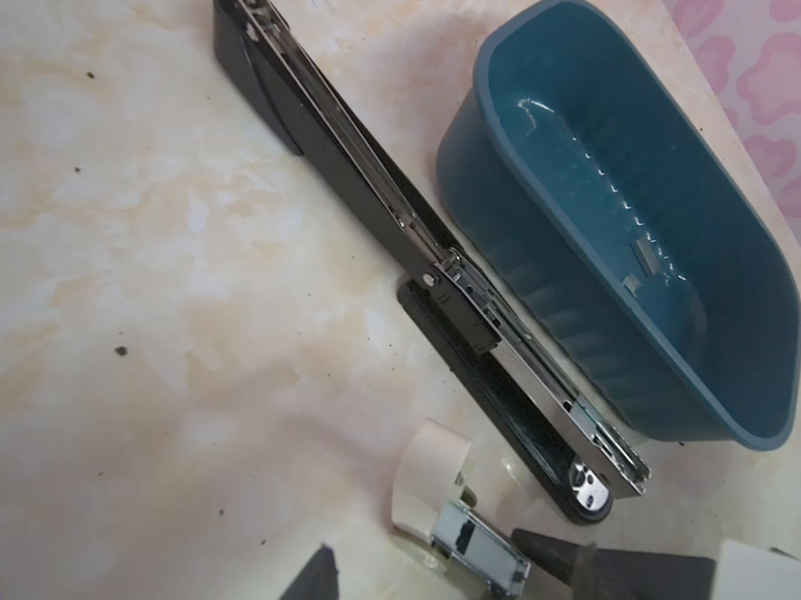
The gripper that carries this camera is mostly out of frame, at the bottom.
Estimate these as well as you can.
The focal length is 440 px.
Q: Which way and how far, on each of its three axes, should the hand travel to reach the blue bin seen at (520,255) in centimetres? Answer in a sentence.
A: To bring the fingertips to the blue bin seen at (520,255), the gripper must move 3.6 cm to the right, 1.7 cm up and 14.8 cm forward.
